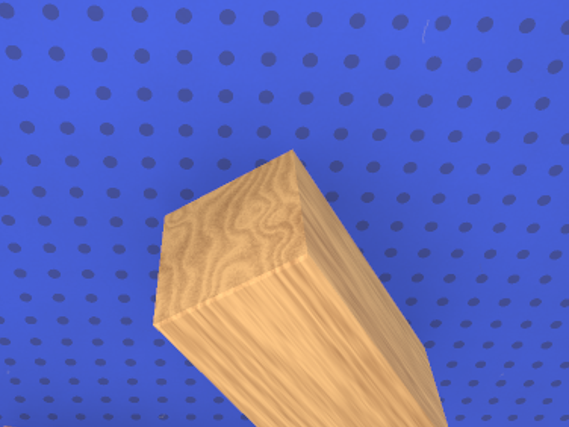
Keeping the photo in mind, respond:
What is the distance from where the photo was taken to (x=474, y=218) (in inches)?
7.21

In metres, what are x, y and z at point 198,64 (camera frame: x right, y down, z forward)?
(-0.019, -0.033, 0.151)

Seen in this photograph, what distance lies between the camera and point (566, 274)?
0.650ft

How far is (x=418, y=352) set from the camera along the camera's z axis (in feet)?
0.652

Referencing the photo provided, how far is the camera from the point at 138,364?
0.209 m

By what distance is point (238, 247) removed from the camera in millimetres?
148

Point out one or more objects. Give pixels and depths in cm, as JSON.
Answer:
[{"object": "block", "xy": [300, 330], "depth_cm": 14.7}]

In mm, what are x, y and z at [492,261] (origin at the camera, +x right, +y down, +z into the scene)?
(57, 13, 193)

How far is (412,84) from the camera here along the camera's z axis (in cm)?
15.8

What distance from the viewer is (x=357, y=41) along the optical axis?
15.1 centimetres

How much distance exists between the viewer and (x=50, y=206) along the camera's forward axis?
17.1 cm
